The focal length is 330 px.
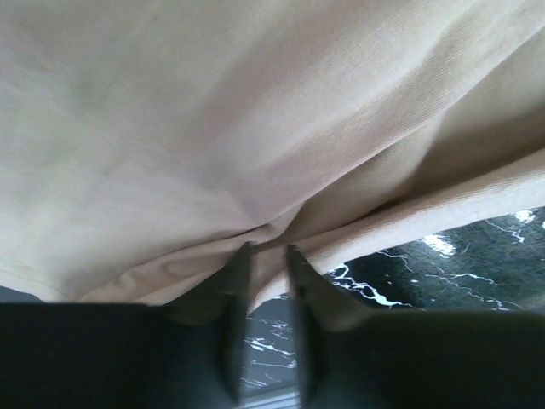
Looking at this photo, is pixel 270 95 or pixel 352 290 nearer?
pixel 270 95

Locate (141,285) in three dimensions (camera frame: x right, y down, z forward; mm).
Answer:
(-85, 50, 212)

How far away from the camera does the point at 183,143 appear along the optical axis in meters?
0.135

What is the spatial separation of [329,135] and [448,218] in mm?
61

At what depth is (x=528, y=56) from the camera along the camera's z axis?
100 millimetres

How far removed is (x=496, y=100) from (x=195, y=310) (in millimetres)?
120

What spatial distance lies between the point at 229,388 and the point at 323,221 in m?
0.100

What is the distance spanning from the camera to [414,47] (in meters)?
0.095

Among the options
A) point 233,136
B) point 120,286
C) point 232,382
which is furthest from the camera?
point 120,286

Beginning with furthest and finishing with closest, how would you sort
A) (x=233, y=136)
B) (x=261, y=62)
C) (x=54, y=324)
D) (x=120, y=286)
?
1. (x=120, y=286)
2. (x=233, y=136)
3. (x=261, y=62)
4. (x=54, y=324)

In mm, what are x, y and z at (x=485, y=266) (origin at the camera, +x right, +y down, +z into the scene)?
(124, 34, 192)

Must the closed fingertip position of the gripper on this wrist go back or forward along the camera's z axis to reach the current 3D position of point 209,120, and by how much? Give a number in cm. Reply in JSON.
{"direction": "back", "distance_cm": 2.3}

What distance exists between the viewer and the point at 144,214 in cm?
16.9

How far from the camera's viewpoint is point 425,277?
0.206 meters

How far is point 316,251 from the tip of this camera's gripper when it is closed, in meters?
0.024

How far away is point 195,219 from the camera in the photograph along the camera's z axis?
0.169m

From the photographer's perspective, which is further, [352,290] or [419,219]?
[352,290]

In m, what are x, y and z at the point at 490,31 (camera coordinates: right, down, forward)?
(0.060, -0.049, 0.091)

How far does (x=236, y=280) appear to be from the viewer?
9.7cm

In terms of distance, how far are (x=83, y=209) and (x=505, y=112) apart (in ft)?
0.640

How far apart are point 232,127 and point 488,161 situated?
0.337 ft

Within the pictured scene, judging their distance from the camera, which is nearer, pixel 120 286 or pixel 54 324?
pixel 54 324

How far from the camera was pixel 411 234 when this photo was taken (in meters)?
0.144

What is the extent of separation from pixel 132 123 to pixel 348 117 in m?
0.085

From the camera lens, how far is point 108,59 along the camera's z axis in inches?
4.59

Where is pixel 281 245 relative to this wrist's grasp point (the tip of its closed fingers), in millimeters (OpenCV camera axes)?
(6, 0, 23)

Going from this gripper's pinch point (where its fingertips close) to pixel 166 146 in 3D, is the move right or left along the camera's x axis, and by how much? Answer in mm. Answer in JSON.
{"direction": "left", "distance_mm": 43}
